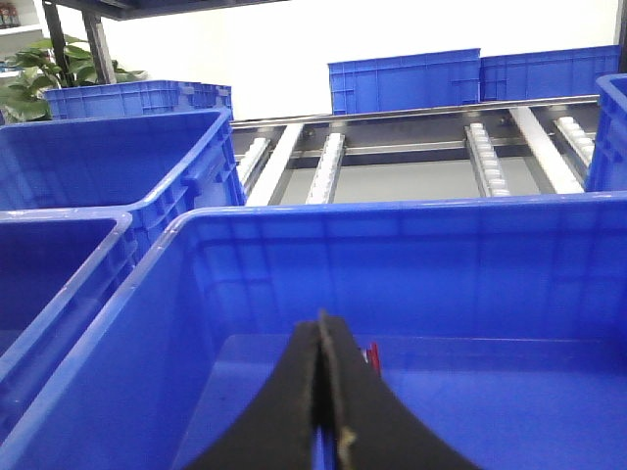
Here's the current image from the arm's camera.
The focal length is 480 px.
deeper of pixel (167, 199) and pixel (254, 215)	pixel (167, 199)
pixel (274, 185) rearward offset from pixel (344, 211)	42 cm
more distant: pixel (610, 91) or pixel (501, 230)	pixel (610, 91)
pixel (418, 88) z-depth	144 cm
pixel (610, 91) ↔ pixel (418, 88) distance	85 cm
